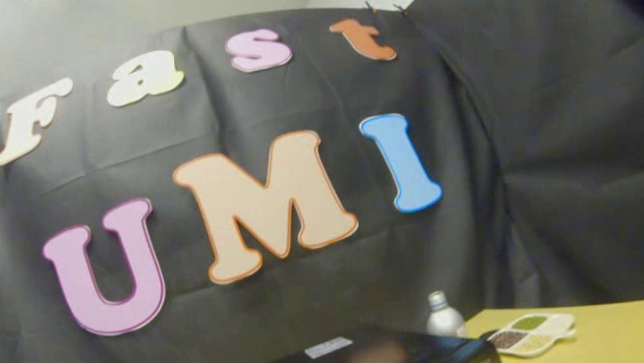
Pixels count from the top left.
Let me know how far beyond point (104, 304) point (125, 176) sits along the viewing direction. Answer: About 12.6 centimetres.
Let me know how far beyond point (78, 315) point (138, 35) sits along the viewing direction. Answer: About 34.8 centimetres.
Let me know how far beyond the bottle @ (445, 316) point (380, 293) sits along the viewing direction. Answer: About 23.9 centimetres.
Let me know how far beyond the white divided dish @ (534, 332) point (387, 280) sits along the viewing direction. Answer: About 27.5 centimetres.
Is point (531, 178) more than 210 centimetres from where the picture was taken? Answer yes or no. Answer: No.
